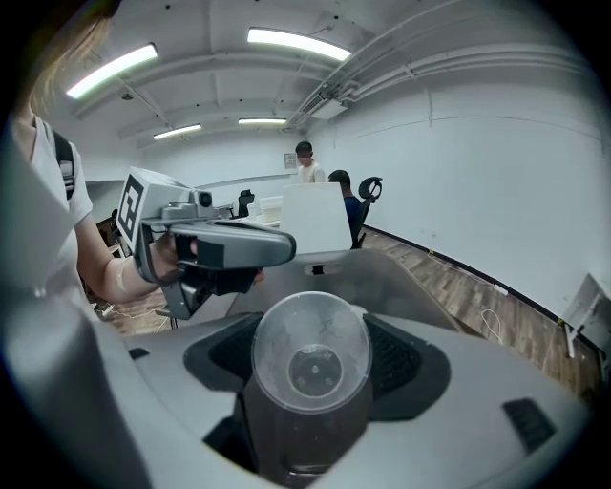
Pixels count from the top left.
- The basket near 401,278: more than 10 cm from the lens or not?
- yes
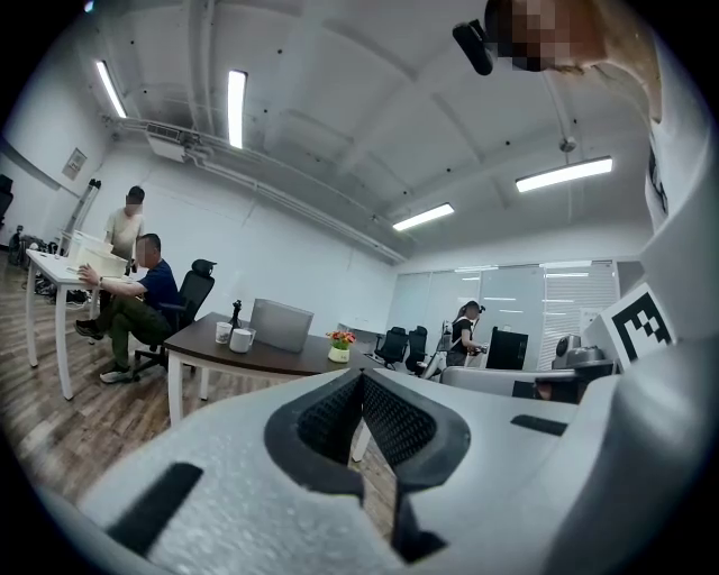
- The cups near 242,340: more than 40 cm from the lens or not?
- yes
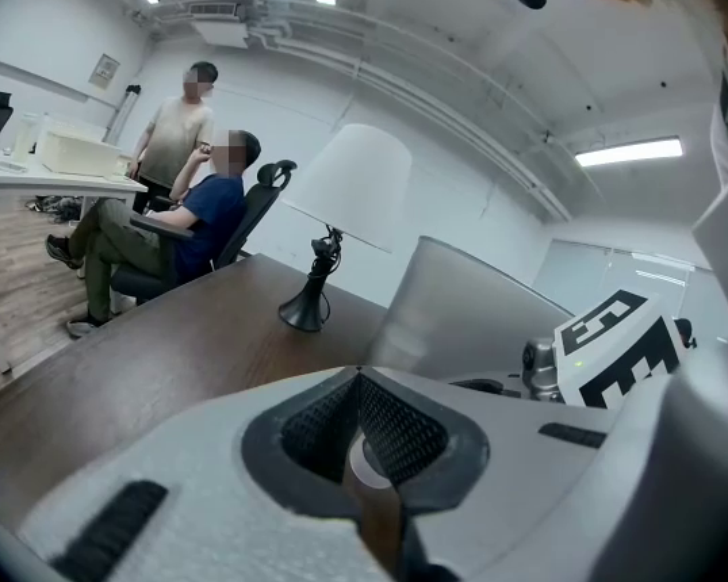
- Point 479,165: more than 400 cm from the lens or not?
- no
